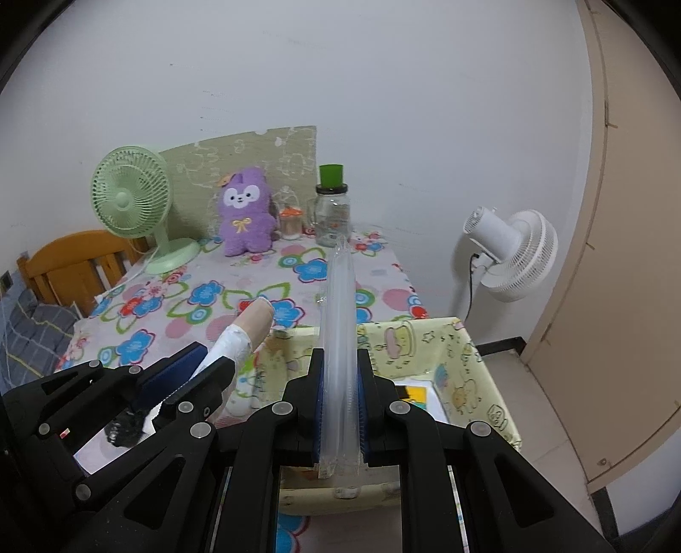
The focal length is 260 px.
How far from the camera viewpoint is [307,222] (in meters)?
0.69

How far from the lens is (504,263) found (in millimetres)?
609

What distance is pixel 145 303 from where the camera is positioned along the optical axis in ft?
1.42

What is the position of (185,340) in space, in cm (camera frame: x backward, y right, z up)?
(-35.7, -23.9, -7.6)

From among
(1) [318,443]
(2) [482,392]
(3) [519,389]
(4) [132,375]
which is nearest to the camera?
(1) [318,443]

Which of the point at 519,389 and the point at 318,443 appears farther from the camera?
the point at 519,389

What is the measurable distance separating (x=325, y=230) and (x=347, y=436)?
531 mm

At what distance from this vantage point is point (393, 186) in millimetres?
668

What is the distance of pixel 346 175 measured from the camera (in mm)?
642

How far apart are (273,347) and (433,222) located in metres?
0.67

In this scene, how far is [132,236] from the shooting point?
45.5 centimetres

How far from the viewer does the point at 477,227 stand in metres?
0.58

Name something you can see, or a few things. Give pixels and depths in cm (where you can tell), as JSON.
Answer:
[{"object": "white floor fan", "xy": [510, 251], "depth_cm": 58.6}, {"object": "yellow printed fabric basket", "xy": [463, 353], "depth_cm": 22.2}, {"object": "purple plush", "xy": [247, 217], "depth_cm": 55.5}, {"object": "flat clear plastic packet", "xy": [339, 293]}]

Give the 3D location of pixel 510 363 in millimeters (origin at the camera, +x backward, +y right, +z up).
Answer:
(-1127, 902, -375)

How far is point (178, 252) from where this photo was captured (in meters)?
0.57

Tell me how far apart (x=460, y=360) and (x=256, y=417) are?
0.21 metres

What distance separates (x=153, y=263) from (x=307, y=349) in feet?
1.76

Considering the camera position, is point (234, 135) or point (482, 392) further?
point (234, 135)
